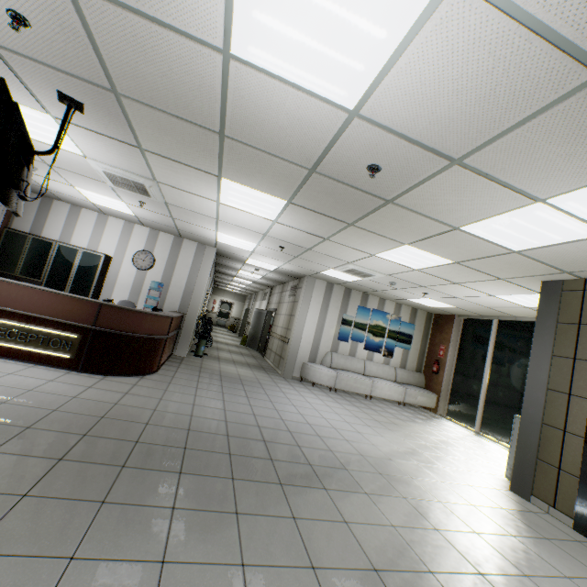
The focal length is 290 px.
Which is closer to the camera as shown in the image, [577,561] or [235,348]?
[577,561]

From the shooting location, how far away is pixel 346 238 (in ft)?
16.9

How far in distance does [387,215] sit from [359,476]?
10.9ft

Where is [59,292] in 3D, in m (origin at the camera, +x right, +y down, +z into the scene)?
(-3.79, -0.02, 4.75)

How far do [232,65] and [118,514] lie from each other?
3.31 meters

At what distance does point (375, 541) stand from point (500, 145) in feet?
11.0

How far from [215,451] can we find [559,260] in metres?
4.97

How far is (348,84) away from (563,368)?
15.9 ft

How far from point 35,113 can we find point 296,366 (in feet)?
26.1

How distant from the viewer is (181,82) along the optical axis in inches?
94.7

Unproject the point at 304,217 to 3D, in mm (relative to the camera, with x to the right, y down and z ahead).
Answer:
(167, -1200, 4656)

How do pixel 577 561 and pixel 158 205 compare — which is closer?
pixel 577 561

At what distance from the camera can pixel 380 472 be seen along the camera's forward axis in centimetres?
388

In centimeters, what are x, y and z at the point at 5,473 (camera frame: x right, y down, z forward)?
(-215, 135, 219)

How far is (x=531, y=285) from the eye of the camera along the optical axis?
16.9ft

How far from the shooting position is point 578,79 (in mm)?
1632

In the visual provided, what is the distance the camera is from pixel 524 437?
4.43 m

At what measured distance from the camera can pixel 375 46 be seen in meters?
1.73

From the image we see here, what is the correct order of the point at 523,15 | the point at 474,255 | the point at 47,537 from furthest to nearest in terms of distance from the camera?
the point at 474,255 → the point at 47,537 → the point at 523,15

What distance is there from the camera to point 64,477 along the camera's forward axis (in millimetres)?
2312

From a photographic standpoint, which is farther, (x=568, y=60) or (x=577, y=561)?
(x=577, y=561)

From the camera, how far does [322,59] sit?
74.6 inches

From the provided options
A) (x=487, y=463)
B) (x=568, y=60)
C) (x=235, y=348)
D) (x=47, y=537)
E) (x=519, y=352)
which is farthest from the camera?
(x=235, y=348)
